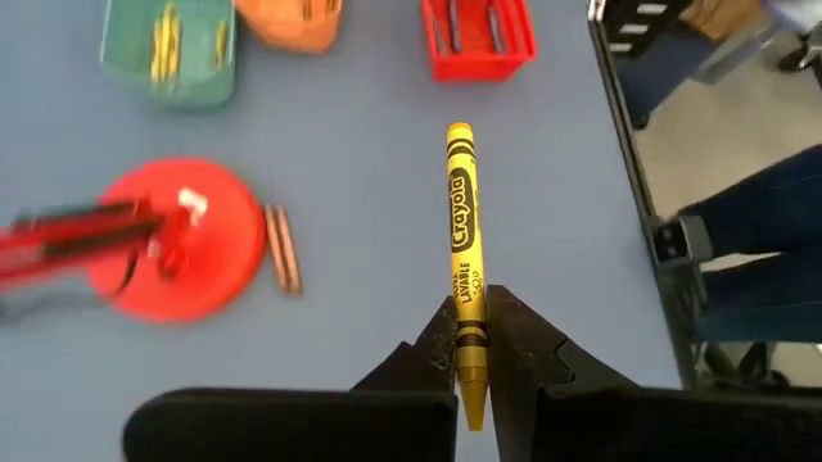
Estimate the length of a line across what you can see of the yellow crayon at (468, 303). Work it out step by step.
Real size ≈ 8.3 cm
Edges: (460, 123), (475, 431)
Apparent size = sqrt((475 - 460)^2 + (431 - 123)^2) = 308 px
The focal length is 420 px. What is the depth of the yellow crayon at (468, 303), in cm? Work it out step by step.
Depth = focal length * real size / apparent size = 420 * 8.3 / 308 = 11.3 cm
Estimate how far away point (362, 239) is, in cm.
40.8
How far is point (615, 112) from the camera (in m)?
0.499
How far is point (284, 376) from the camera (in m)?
0.362
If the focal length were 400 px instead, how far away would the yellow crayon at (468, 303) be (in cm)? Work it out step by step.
Depth = focal length * real size / apparent size = 400 * 8.3 / 308 = 10.8 cm
